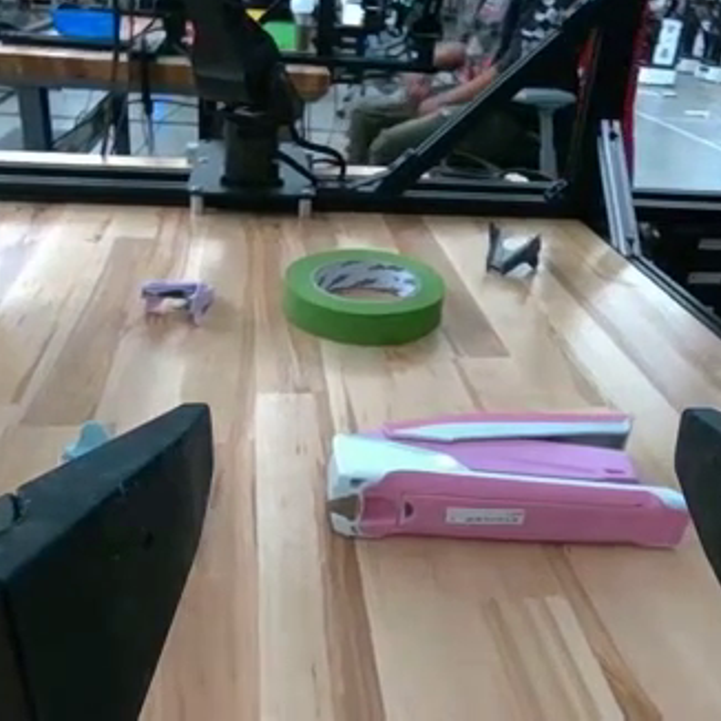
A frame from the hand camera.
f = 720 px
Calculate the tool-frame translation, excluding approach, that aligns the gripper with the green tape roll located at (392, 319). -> Left: 0.010 meters / down: 0.111 meters.
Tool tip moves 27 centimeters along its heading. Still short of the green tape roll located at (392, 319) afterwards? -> Yes.
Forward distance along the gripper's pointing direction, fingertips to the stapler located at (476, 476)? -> 0.191 meters.
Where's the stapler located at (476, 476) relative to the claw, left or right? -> Right.
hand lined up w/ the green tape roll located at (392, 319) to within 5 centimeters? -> No.
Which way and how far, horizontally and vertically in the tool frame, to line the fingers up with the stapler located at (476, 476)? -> Right: 0.029 meters / down: 0.121 meters.
